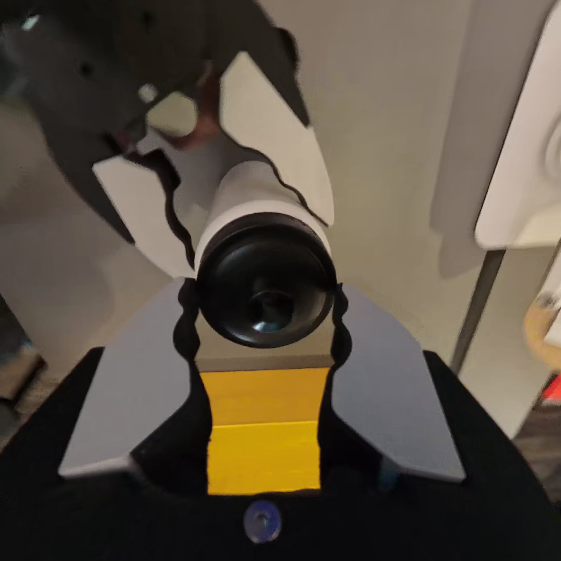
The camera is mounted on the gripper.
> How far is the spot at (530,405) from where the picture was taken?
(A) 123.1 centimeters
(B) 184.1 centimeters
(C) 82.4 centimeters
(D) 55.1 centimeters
D
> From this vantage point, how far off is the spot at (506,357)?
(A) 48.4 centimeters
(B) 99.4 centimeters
A
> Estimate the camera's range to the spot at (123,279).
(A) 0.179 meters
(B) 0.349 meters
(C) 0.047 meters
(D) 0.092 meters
B
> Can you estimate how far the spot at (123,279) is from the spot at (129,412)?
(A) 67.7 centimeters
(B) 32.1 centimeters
B
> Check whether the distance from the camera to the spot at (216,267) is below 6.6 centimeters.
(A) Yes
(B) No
B
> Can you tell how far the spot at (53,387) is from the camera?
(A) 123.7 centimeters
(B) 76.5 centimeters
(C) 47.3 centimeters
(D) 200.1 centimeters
A
